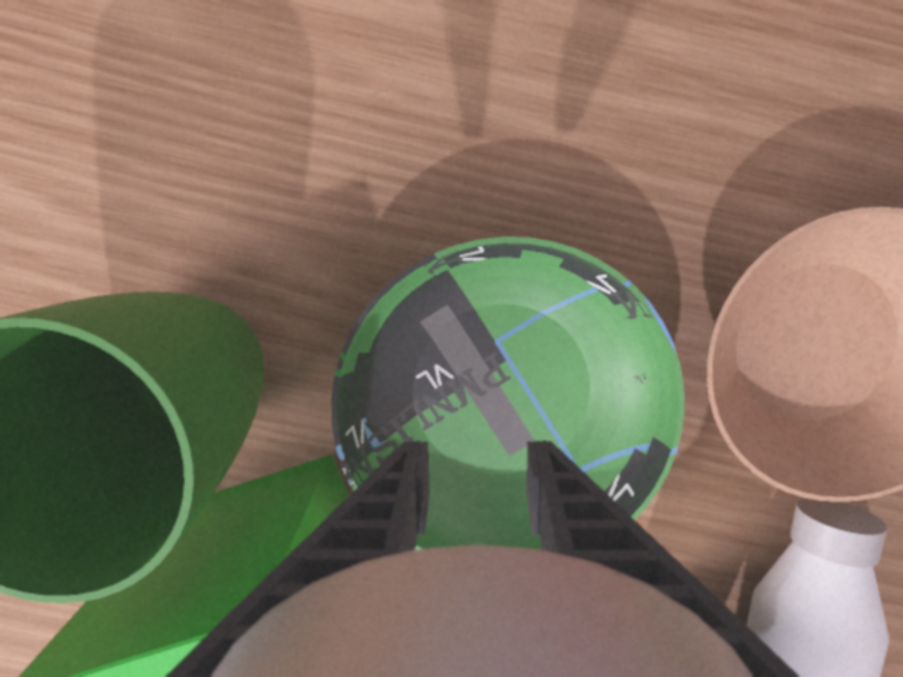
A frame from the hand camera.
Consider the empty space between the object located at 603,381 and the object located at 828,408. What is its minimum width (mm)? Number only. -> 8
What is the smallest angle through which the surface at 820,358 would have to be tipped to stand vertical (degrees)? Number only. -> 90
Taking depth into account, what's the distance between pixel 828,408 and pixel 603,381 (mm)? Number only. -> 90
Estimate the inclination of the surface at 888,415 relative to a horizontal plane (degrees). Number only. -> 51
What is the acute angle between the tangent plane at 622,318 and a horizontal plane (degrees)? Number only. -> 46
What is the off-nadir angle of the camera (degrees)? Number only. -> 12
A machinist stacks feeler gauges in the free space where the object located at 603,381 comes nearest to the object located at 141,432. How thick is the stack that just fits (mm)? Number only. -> 25
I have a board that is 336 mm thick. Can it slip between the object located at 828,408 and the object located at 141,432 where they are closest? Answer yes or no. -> no
